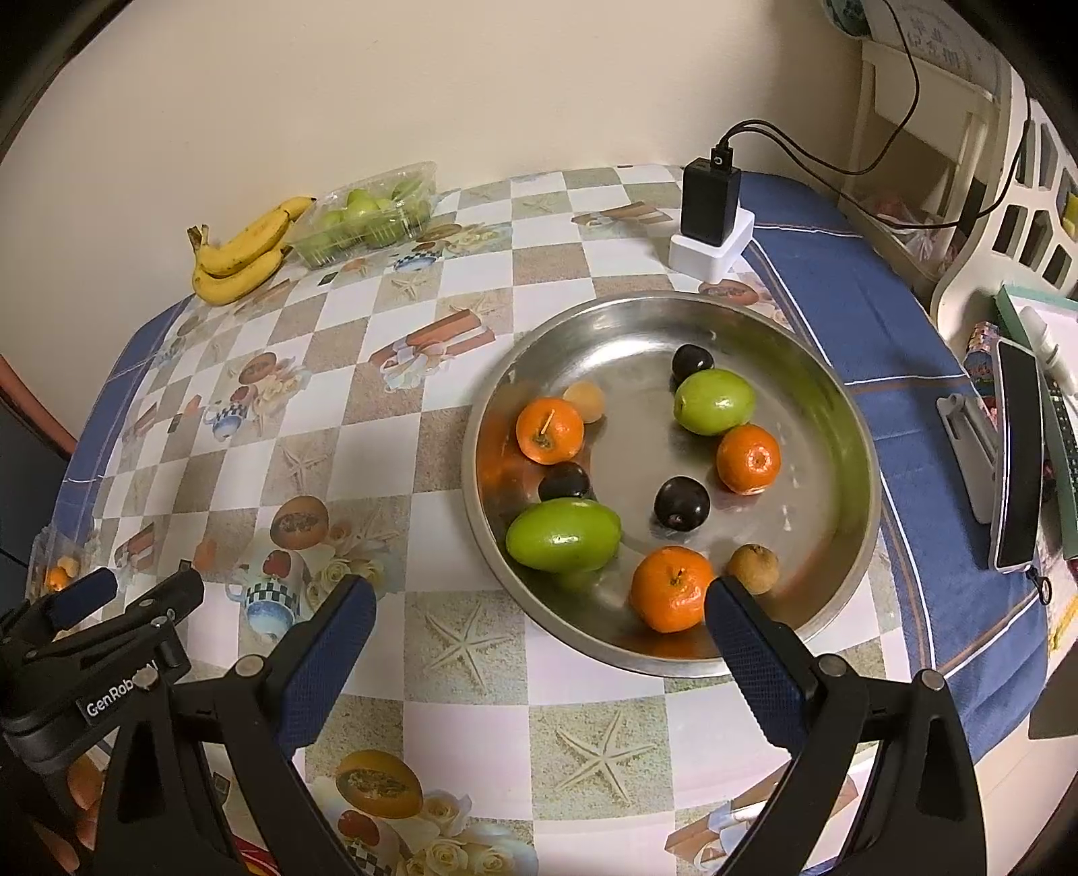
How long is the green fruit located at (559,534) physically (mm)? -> about 53 mm
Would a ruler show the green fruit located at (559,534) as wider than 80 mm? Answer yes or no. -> no
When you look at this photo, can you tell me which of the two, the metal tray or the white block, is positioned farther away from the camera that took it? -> the white block
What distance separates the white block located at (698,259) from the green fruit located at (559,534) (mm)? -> about 257 mm
